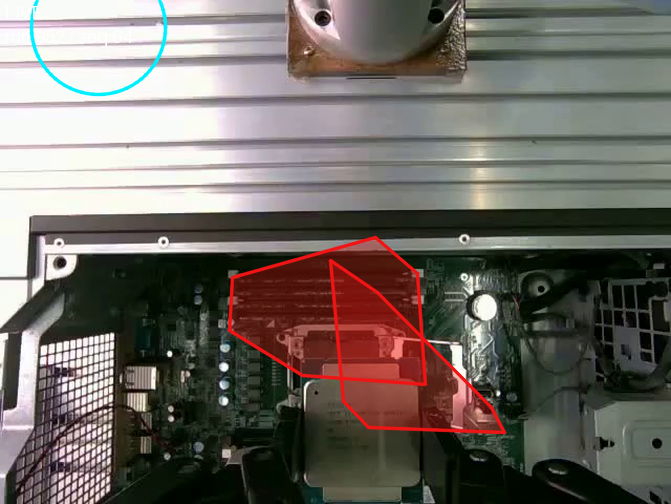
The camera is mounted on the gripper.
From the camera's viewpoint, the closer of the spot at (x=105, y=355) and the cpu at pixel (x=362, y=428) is the cpu at pixel (x=362, y=428).
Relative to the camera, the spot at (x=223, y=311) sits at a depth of 33.5 cm.
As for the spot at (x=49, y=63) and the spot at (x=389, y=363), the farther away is the spot at (x=49, y=63).
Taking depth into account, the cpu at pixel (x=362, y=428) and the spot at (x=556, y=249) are 11.8 cm apart.
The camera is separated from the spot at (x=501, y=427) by 32.4 cm.
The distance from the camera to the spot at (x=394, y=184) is 36.5 cm.
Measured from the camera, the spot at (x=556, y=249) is 18.6 cm away.
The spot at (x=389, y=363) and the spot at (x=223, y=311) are 21.0 cm apart.
